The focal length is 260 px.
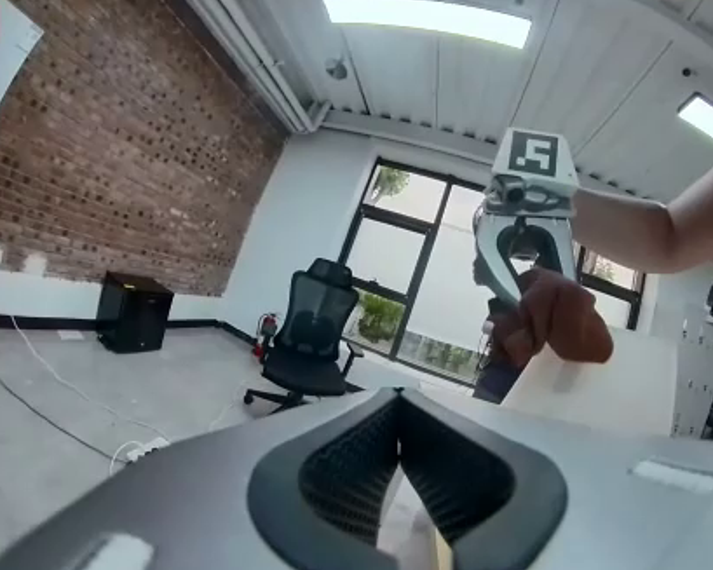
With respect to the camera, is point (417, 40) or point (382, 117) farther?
point (382, 117)

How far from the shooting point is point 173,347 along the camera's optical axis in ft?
6.790

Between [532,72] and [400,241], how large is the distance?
2060mm

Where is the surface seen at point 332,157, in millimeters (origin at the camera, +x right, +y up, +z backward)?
(-314, 1487, -2889)

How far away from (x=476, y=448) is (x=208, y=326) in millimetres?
3325

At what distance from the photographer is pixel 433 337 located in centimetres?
271.2

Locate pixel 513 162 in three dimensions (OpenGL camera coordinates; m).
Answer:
(0.162, 0.126, -0.226)

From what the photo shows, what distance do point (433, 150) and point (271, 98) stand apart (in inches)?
71.11

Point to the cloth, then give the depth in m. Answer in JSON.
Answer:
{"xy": [562, 325], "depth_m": 0.170}

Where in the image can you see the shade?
(614, 398)

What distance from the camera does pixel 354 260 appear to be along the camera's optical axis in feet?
9.858

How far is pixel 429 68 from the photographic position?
5.536ft

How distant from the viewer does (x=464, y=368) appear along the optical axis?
8.545ft

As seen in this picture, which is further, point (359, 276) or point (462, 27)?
point (359, 276)

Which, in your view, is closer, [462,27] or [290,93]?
[462,27]

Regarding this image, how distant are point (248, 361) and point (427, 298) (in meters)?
1.916

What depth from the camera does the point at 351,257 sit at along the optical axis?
3.017 metres

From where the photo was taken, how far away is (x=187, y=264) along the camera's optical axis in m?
2.424

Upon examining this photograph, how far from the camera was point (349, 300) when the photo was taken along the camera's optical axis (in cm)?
197.6
